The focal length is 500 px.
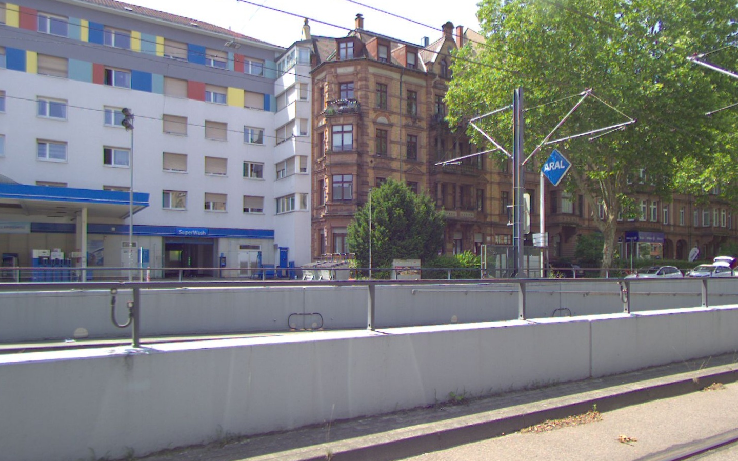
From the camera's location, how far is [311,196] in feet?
130

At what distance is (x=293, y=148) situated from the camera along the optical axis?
39643mm

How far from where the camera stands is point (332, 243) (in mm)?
36802

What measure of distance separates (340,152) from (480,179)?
45.5 ft

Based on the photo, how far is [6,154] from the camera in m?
32.9

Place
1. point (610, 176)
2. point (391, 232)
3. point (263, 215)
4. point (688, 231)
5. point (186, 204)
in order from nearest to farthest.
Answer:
point (391, 232) < point (610, 176) < point (186, 204) < point (263, 215) < point (688, 231)

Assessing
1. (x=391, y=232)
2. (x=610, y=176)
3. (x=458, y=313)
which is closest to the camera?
(x=458, y=313)

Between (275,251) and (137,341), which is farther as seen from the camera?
(275,251)

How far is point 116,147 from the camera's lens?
3703 centimetres

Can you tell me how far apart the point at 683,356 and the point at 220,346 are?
332 inches

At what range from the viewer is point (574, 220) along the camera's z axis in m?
48.6

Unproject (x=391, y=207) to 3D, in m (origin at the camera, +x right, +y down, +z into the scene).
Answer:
(1.37, -1.33, 31.17)

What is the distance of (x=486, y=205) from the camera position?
44.4 m

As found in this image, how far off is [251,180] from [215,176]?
3.06 metres

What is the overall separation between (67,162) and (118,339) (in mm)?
30542

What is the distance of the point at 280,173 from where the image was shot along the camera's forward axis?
143 ft

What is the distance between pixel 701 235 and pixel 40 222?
69277mm

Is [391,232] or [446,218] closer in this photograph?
[391,232]

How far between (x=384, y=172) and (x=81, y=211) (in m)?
20.5

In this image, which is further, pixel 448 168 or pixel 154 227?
pixel 448 168

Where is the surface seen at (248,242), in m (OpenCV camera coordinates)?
(-10.09, 0.97, 42.02)

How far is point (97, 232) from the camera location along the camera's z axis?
3575 centimetres

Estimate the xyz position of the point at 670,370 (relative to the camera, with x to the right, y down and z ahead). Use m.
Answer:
(3.83, 1.71, 6.50)
